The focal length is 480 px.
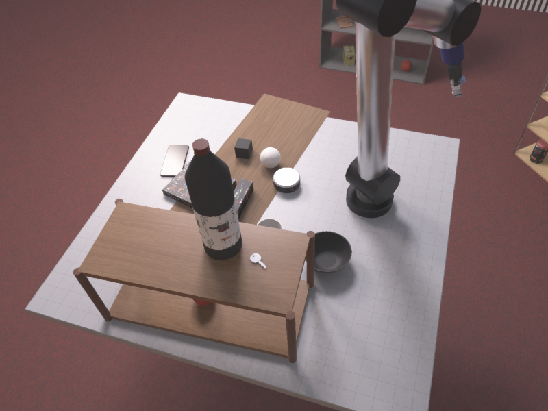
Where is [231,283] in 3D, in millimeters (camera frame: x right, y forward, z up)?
(-92, 1043, -168)

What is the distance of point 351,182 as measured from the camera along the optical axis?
4.583 feet

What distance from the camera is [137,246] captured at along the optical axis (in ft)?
3.675

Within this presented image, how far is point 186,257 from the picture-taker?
1.093 meters

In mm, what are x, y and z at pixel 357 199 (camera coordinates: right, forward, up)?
(247, 1425, 17)

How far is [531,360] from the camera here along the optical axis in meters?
1.942

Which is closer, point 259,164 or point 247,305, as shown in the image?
point 247,305

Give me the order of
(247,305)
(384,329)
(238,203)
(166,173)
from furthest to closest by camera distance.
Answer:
(166,173) > (238,203) > (384,329) > (247,305)

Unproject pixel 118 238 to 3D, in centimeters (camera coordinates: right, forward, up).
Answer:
(-36.5, 113.8, -7.7)

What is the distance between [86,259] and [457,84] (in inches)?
41.24

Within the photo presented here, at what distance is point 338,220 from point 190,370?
100.2cm

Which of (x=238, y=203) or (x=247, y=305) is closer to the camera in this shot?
(x=247, y=305)

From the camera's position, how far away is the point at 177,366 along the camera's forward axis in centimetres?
200.3

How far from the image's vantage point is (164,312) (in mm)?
1240

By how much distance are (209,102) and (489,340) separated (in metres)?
1.491

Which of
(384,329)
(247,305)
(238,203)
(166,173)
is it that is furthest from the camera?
(166,173)

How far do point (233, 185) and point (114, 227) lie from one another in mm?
459

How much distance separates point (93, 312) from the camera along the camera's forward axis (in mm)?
1269

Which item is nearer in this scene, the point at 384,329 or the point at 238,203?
the point at 384,329

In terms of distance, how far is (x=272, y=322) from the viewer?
120.6 centimetres

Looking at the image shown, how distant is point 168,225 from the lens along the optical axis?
3.788 feet

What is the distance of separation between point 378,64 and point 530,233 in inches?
67.96

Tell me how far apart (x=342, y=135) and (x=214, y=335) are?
825 millimetres
